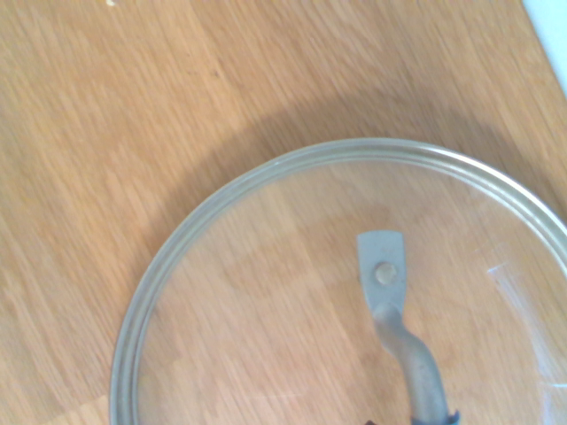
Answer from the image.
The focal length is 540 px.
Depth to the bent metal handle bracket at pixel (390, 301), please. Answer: 18.2 cm
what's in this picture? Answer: a round glass lid with a metal rim and a metal handle is lying on a wood-grain surface.
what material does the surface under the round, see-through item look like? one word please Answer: wood
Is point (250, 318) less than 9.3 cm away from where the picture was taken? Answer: no
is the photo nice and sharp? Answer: not really, it's a bit soft and blurry.
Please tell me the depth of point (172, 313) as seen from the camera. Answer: 18.0 cm
